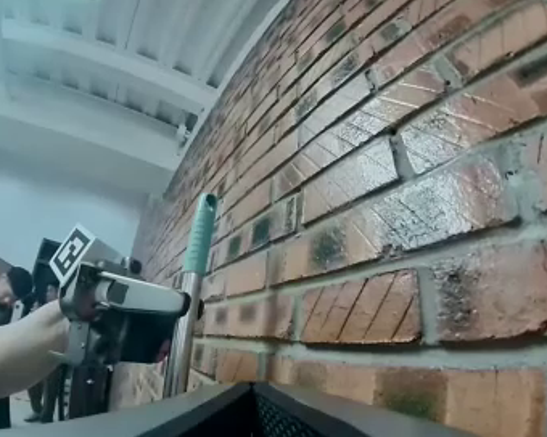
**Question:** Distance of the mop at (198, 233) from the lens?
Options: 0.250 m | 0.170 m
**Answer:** 0.250 m

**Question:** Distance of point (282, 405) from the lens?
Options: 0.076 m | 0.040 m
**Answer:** 0.076 m

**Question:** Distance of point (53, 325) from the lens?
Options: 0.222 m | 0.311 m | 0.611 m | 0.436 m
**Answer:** 0.222 m

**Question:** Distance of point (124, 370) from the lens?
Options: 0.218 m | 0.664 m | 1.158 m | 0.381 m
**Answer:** 1.158 m

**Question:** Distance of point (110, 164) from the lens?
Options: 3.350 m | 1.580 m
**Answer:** 1.580 m

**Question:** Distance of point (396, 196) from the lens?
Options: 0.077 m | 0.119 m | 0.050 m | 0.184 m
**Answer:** 0.184 m

